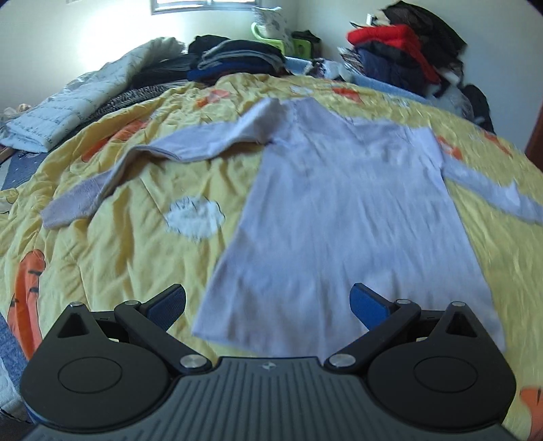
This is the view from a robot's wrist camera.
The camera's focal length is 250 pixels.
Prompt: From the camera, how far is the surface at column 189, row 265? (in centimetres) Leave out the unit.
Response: 23

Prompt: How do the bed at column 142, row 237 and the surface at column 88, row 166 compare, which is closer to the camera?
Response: bed at column 142, row 237

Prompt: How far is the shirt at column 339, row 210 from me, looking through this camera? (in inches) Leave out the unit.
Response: 11

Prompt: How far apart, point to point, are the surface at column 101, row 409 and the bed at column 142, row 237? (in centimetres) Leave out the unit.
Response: 23

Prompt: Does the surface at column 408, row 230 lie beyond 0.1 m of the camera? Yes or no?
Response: yes

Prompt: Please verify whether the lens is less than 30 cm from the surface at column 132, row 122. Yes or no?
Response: no

